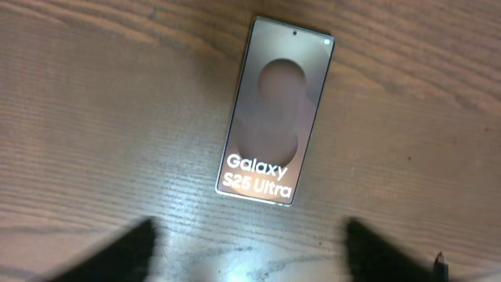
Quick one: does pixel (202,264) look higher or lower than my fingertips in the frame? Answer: Lower
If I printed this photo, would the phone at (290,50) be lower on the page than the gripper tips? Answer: No
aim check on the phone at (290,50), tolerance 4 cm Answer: No
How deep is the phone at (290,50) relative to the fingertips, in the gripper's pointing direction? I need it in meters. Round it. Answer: About 0.17 m
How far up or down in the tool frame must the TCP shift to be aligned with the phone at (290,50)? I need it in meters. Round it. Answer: Up: 0.05 m
